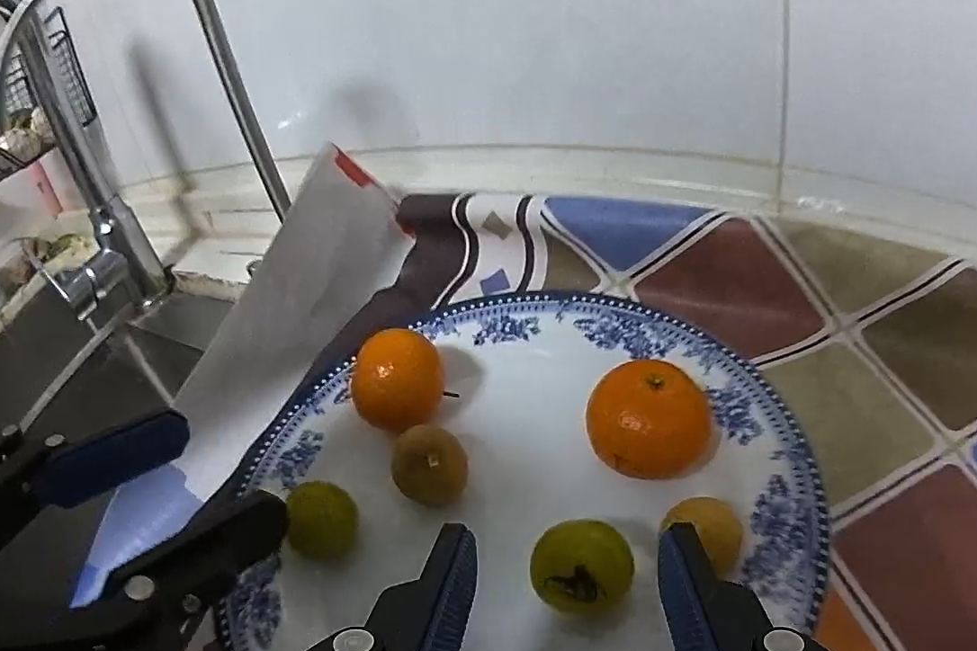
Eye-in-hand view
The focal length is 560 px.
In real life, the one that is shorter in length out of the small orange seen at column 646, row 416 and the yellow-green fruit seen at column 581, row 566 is the yellow-green fruit.
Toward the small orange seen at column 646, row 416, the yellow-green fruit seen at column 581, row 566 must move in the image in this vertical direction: up.
